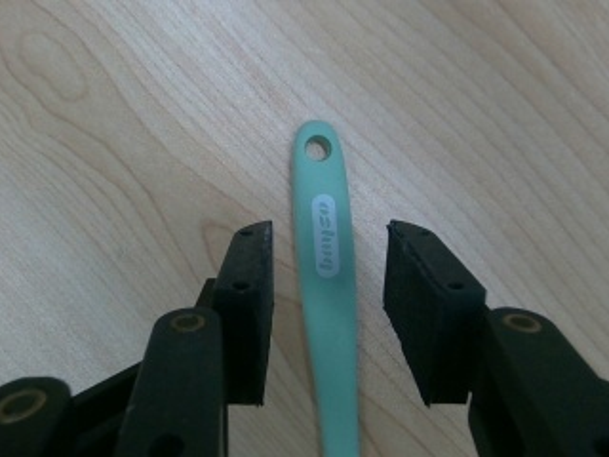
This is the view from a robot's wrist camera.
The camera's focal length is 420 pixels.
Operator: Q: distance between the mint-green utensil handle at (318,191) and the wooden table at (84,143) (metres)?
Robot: about 0.073 metres
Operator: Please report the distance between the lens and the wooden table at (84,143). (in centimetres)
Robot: about 12.5 centimetres
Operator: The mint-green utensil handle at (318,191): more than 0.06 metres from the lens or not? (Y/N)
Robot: Y
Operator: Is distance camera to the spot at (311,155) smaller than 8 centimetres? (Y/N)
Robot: N
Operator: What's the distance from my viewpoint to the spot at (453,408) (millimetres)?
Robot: about 138 millimetres
